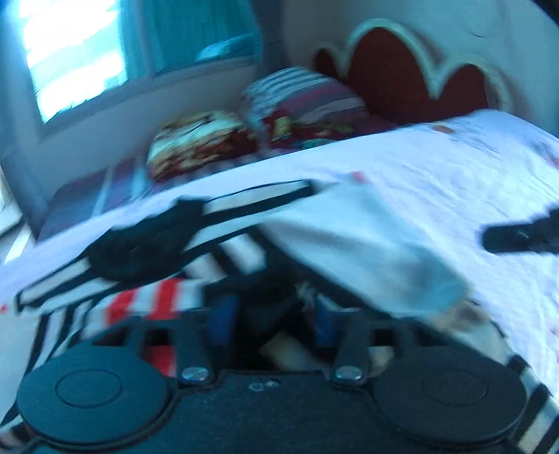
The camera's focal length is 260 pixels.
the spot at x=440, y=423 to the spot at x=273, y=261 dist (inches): 6.2
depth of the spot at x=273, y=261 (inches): 7.5
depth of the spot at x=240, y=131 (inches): 40.0
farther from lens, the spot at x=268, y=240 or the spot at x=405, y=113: spot at x=405, y=113
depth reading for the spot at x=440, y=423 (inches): 1.5
